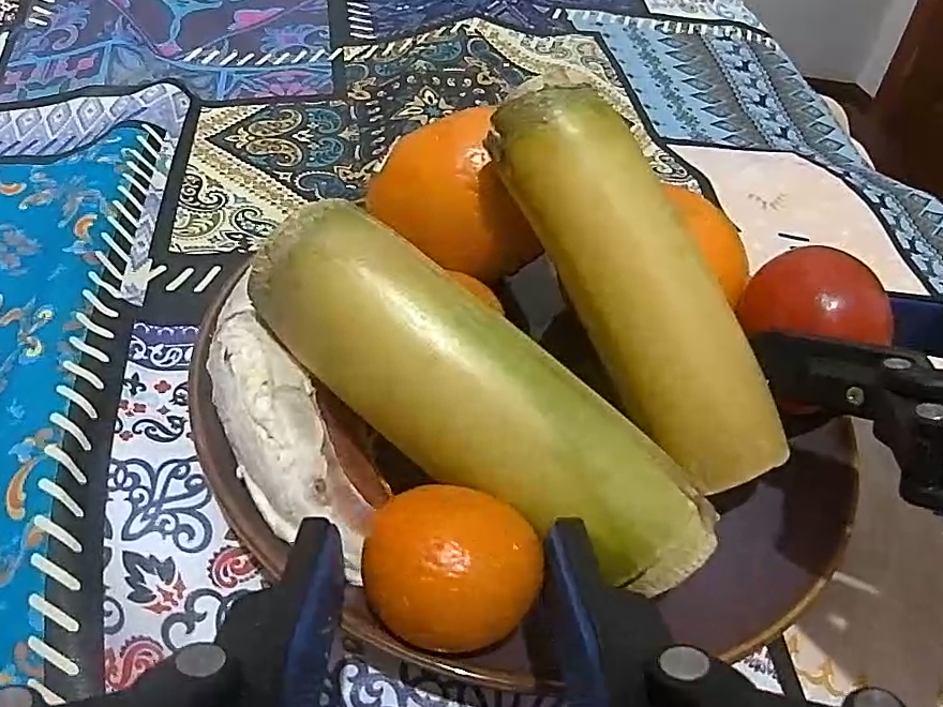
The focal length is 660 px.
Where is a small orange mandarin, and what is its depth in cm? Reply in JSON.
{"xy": [451, 567], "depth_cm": 11.0}
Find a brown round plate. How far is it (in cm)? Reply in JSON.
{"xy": [778, 570], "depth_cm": 14.2}
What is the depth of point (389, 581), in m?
0.112
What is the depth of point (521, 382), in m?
0.131
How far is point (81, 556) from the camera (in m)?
0.136
